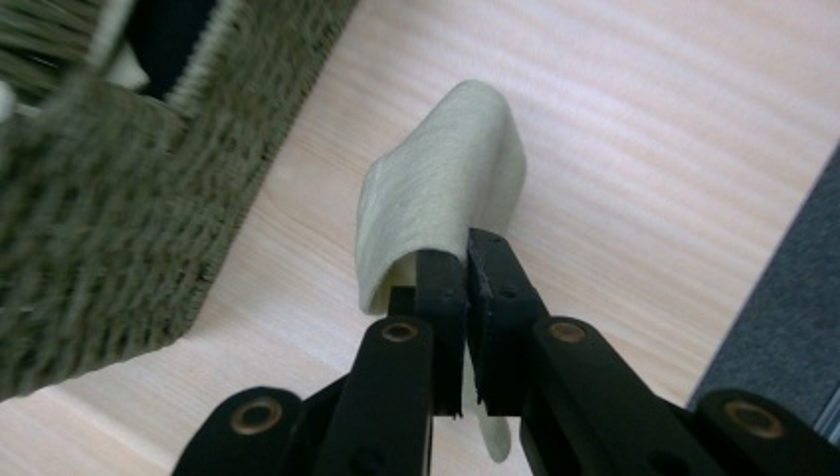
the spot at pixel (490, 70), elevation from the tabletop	0 mm
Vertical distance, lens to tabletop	182 mm
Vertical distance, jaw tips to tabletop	69 mm
